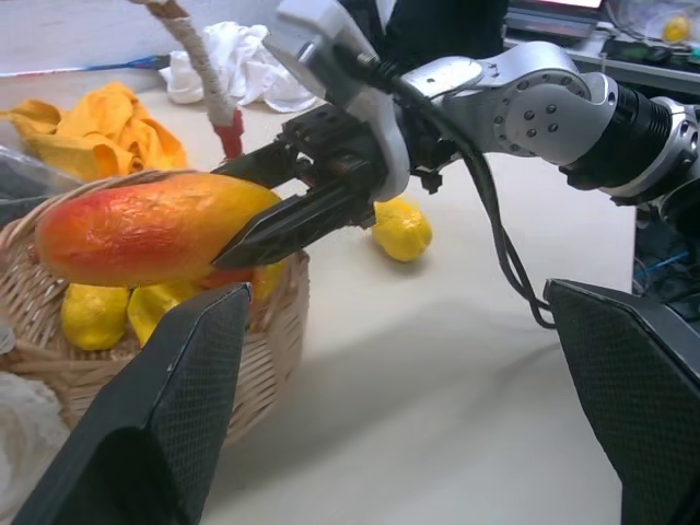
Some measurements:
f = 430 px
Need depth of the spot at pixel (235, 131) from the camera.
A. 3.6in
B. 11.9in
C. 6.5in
B.
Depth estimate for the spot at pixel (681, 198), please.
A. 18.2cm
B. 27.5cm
B.
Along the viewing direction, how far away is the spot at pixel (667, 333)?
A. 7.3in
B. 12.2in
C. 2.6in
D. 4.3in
C.
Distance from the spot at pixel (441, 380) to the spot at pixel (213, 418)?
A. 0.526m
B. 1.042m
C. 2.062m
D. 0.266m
D.
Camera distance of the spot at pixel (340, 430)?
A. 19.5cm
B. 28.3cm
B.
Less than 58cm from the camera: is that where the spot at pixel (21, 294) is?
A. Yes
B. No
A.
